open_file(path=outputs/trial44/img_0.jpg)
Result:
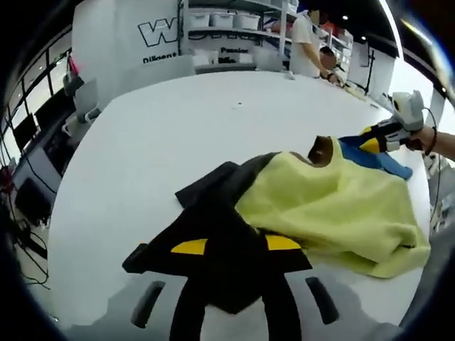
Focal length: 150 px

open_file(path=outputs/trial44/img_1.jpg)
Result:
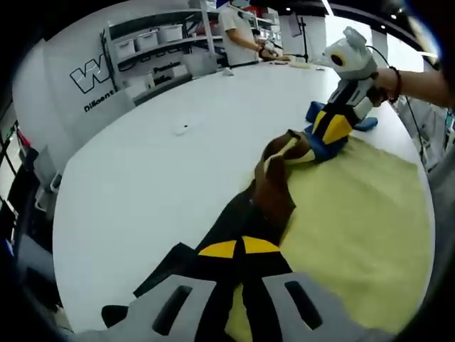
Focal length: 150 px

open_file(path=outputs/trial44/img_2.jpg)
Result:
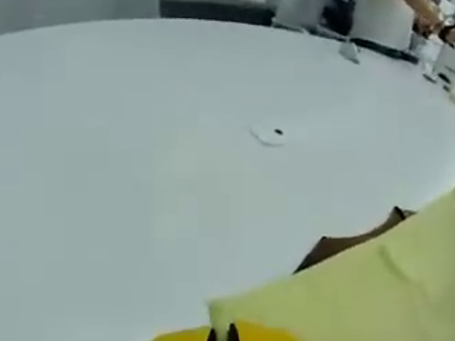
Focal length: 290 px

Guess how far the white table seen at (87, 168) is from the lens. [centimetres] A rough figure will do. 23
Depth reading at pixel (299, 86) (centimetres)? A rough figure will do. 48
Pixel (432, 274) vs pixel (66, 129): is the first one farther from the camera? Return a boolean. false
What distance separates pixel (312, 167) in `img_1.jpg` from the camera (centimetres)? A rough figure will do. 18
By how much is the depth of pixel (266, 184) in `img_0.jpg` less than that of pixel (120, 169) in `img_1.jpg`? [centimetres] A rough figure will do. 13
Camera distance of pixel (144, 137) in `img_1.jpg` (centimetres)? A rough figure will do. 34
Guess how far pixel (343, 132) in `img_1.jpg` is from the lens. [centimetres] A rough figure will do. 16
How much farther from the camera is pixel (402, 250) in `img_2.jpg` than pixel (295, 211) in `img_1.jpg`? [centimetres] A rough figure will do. 6
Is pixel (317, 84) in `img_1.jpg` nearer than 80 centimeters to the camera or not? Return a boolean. true
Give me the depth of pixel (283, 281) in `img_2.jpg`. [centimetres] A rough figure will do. 17
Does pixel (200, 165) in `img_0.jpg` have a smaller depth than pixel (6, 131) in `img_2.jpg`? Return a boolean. true
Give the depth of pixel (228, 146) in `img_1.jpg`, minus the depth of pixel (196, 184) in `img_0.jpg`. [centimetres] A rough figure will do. 8
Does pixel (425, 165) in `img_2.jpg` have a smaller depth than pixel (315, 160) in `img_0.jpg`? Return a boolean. false
